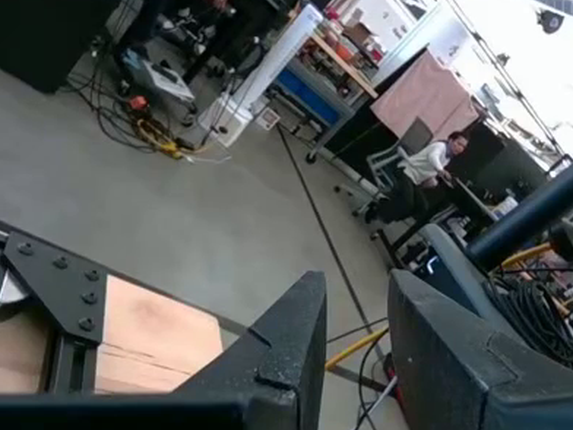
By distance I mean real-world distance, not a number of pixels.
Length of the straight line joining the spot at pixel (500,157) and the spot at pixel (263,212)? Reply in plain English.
It comes to 200 cm.
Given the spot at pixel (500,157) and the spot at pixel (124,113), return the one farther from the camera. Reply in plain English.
That's the spot at pixel (500,157).
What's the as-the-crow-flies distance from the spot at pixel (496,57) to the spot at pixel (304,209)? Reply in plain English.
Roughly 251 cm in a straight line.
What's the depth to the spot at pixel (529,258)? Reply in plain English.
Roughly 64 cm.
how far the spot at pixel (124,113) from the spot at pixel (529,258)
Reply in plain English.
239 cm
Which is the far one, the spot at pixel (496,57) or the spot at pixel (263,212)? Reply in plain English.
The spot at pixel (496,57) is more distant.
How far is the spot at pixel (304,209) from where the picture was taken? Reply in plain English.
351 cm.
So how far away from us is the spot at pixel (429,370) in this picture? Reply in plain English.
Its depth is about 8 cm.
